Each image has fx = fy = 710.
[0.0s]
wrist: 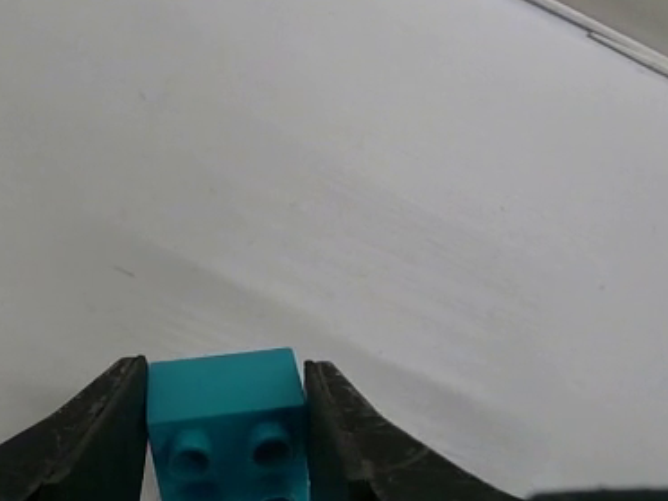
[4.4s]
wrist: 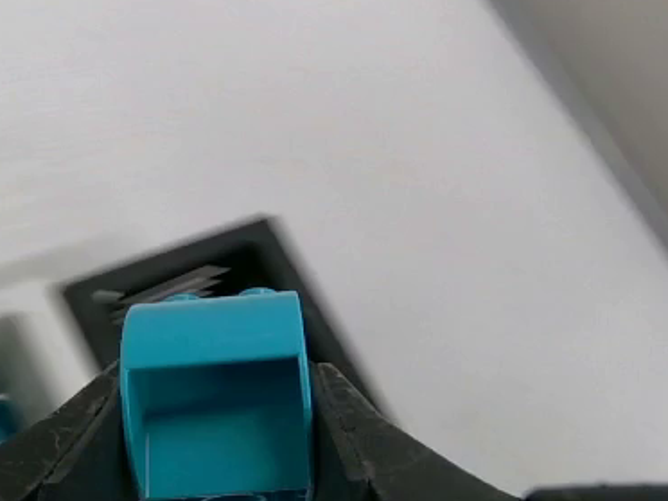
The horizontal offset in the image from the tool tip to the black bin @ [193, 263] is 1.8 centimetres left.
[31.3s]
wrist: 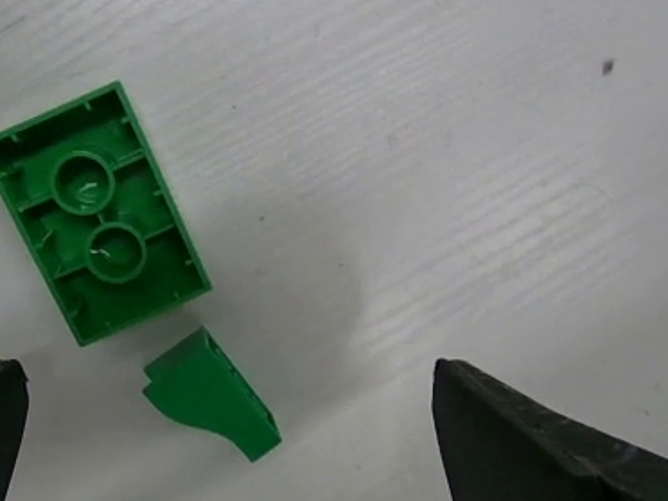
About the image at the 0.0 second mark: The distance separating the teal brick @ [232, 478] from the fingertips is 2.1 centimetres.
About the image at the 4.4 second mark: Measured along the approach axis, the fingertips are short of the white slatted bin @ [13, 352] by 8.4 centimetres.
